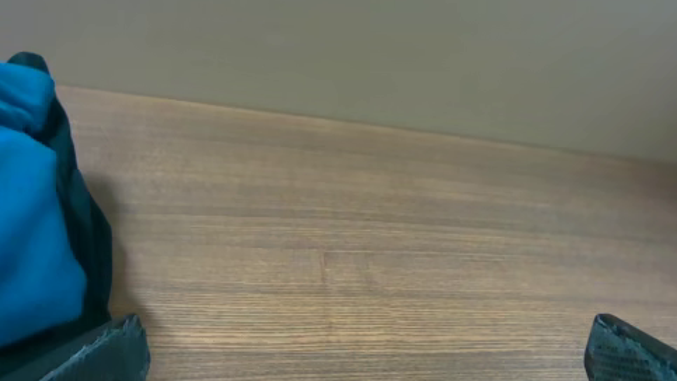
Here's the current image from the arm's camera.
Which one's further back, point (23, 374) or point (189, 374)?
point (189, 374)
Compute the norm of the vector from point (530, 307) to point (243, 16). [inches]
~17.1 inches
Can you tell me which is farther away, point (243, 16) or point (97, 377)?
point (243, 16)
Is point (639, 203) in front of point (529, 360), as seen from the camera?
no
Depth reading at point (530, 307) (inches)?
~14.7 inches
